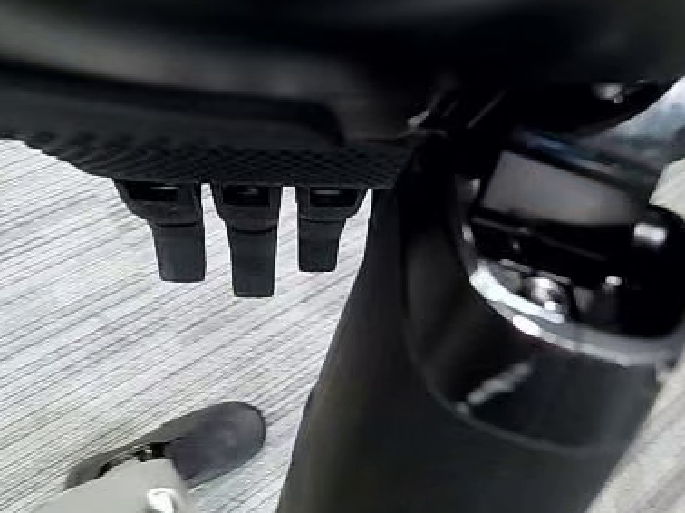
the spot at (301, 115) depth value - 6.4 centimeters.
farther object (the spot at (109, 503) | the spot at (569, 503)) - The spot at (109, 503).
the spot at (296, 165) camera distance - 9.1 centimeters.
